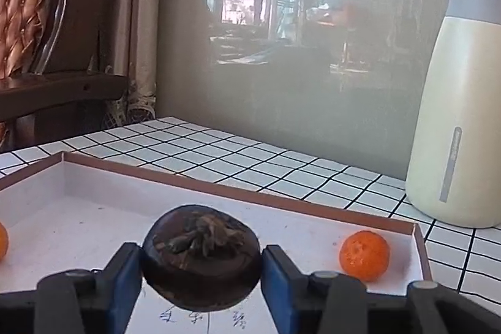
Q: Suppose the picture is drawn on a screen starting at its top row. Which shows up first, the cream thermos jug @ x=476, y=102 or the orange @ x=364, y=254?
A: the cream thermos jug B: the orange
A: A
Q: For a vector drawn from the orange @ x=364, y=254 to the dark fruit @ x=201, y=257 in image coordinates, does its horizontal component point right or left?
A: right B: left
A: B
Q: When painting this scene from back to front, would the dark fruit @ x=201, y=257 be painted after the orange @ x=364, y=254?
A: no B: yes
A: B
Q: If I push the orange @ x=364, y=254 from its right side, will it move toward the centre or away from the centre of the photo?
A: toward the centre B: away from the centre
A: A
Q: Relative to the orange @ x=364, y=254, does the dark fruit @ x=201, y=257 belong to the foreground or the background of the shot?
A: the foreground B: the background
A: A
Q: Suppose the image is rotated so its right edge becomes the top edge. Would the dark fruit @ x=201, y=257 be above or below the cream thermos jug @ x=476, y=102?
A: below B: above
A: A
